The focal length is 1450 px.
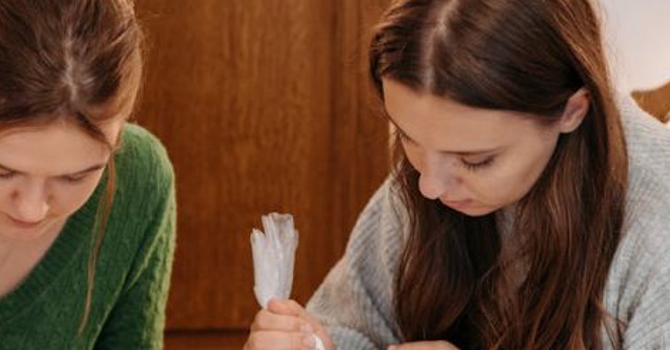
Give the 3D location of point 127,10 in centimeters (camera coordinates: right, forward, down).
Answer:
(-24, 165, -19)

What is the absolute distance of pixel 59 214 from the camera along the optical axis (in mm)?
1652

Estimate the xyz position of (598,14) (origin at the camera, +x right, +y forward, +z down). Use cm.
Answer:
(31, 172, -19)

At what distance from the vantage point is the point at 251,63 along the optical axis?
262 cm

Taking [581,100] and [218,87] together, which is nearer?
[581,100]

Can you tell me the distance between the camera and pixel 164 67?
260 centimetres

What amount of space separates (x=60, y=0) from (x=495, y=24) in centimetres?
48

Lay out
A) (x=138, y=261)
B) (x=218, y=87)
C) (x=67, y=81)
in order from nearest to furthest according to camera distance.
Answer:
(x=67, y=81) < (x=138, y=261) < (x=218, y=87)

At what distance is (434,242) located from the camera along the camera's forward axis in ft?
5.90

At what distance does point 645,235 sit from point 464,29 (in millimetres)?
310

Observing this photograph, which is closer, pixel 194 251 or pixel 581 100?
pixel 581 100

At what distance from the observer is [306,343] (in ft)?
5.21

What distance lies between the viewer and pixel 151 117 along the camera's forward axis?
8.57ft

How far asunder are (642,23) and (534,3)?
1.41 metres

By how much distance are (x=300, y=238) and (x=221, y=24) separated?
0.41m

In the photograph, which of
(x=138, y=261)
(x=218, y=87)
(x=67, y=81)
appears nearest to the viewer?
(x=67, y=81)

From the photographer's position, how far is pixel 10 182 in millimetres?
1591

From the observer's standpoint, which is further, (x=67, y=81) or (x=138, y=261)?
(x=138, y=261)

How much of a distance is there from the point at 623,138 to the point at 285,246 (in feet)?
1.39

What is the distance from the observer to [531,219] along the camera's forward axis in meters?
1.70

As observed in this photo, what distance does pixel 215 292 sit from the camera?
2672mm

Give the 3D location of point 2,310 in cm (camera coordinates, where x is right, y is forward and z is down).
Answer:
(-42, 179, 17)

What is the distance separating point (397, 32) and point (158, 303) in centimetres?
55
